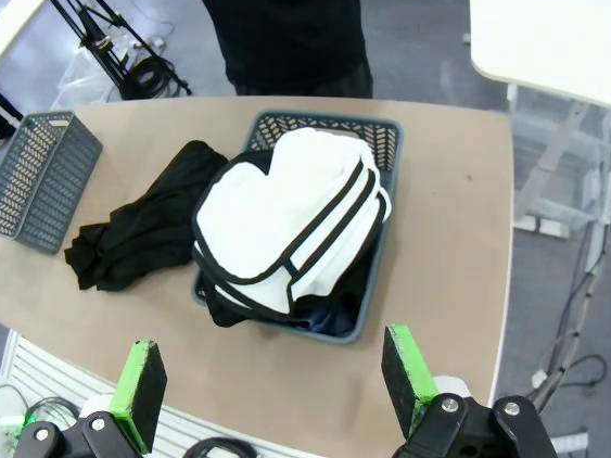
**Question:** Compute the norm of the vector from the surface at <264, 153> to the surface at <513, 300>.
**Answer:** about 122.6 centimeters

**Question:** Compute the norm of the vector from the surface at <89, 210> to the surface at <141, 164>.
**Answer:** about 15.2 centimeters

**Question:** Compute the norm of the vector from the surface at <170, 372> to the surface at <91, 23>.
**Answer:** about 151.1 centimeters

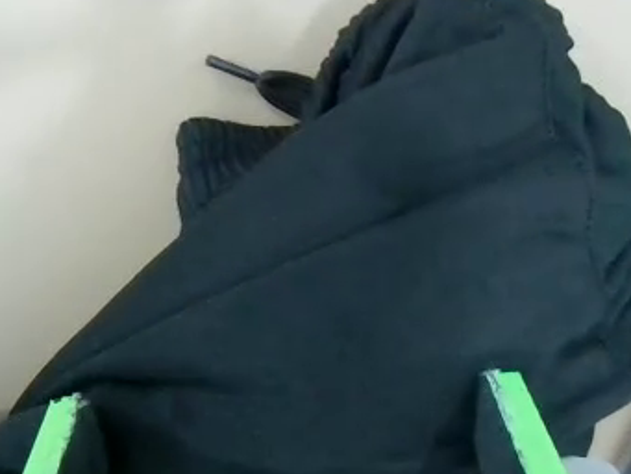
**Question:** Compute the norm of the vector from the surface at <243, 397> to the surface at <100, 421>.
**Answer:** about 3.2 centimeters

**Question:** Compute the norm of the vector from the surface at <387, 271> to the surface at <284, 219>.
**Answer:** about 2.3 centimeters

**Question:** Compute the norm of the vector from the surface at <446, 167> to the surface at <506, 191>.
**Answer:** about 1.3 centimeters

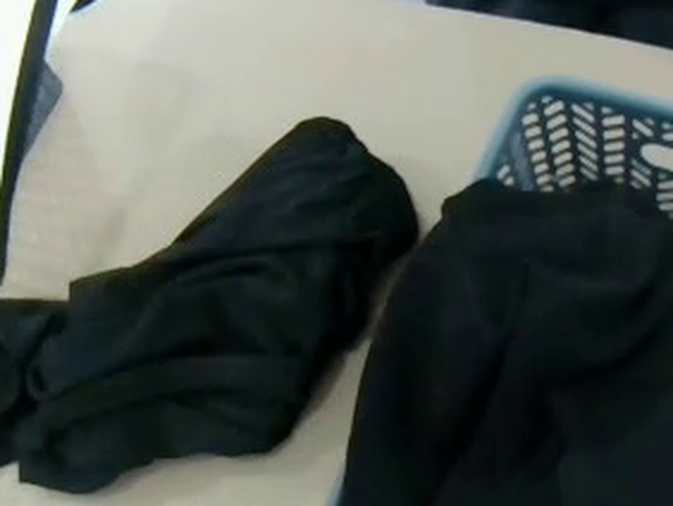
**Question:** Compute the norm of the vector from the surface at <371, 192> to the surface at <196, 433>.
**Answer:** about 18.7 centimeters

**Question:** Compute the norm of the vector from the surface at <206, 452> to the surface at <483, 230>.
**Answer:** about 26.0 centimeters

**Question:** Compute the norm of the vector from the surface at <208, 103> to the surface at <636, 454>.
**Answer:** about 48.4 centimeters

